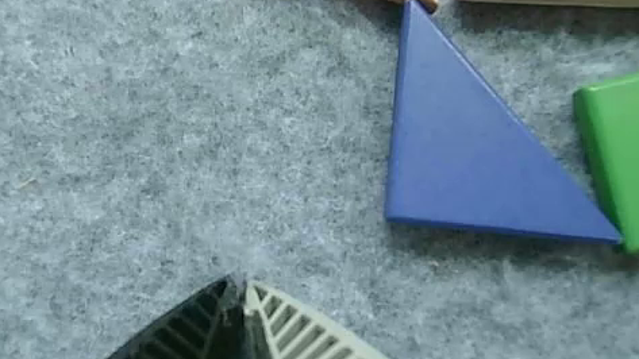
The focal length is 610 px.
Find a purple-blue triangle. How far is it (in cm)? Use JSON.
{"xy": [466, 168], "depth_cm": 12.2}
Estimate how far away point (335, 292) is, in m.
0.13
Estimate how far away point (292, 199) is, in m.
0.13
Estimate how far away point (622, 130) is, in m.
0.12
